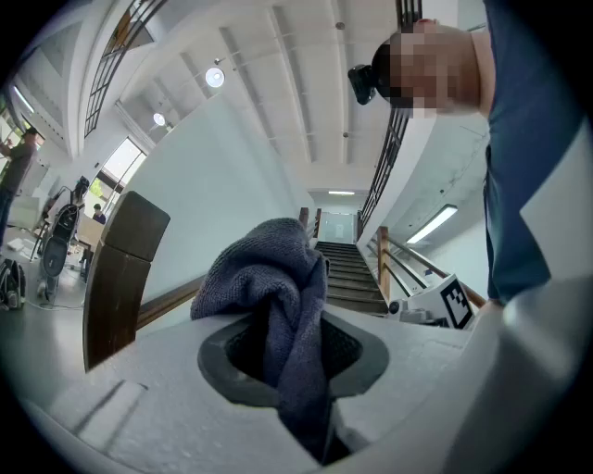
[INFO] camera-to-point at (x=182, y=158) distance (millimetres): 467
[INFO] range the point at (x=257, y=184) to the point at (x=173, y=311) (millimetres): 1013
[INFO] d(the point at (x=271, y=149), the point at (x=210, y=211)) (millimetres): 939
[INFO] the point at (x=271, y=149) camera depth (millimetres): 1239
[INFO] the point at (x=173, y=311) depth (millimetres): 473
